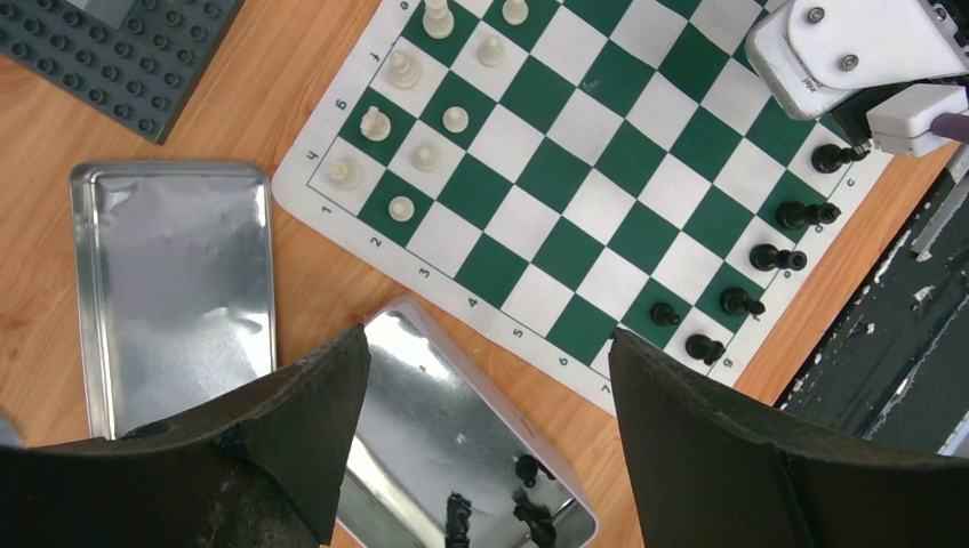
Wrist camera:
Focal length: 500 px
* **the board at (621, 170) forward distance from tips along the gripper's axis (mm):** 179
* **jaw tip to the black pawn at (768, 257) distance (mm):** 256
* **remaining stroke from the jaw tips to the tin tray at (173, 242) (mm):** 135
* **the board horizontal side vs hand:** right
